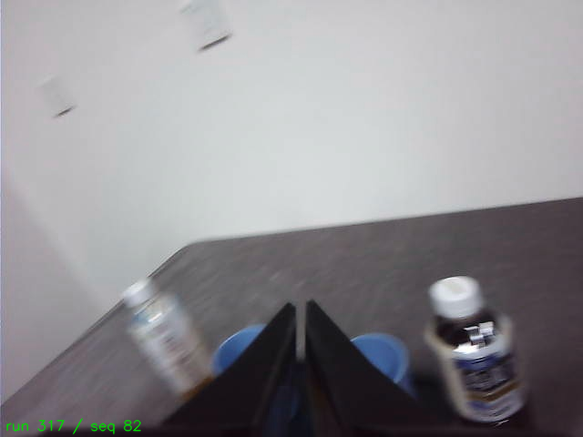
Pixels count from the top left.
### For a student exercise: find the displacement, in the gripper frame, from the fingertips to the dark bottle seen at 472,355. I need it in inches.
right 4.9, down 5.1 and forward 5.4

